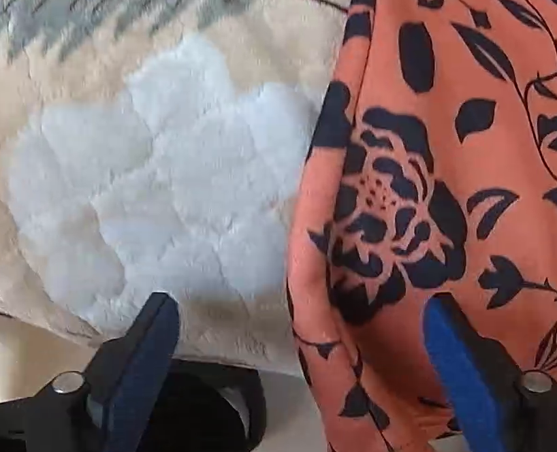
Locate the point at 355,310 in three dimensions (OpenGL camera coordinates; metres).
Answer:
(0.024, -0.027, -0.130)

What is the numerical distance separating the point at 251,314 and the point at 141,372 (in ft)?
0.191

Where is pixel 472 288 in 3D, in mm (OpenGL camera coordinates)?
(66, -23, -133)

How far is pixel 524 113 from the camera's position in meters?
0.150

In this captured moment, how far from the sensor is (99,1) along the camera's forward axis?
140mm

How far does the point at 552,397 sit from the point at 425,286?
6.6cm

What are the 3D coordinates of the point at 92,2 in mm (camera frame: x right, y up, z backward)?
(-77, 89, -140)

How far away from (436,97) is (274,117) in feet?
0.195

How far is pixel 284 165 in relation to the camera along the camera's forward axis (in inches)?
5.65

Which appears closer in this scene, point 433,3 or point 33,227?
point 33,227

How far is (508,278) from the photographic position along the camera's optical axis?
13.5cm

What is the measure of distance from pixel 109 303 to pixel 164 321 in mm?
37

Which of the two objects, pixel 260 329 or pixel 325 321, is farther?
pixel 260 329

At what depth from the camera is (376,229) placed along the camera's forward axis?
5.10 inches

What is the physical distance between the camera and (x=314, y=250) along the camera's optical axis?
0.120m

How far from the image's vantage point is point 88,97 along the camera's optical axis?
0.445ft

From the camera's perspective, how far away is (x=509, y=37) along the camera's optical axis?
157mm

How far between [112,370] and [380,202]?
92mm

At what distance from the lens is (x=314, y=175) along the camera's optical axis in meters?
0.124

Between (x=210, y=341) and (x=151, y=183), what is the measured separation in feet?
0.191
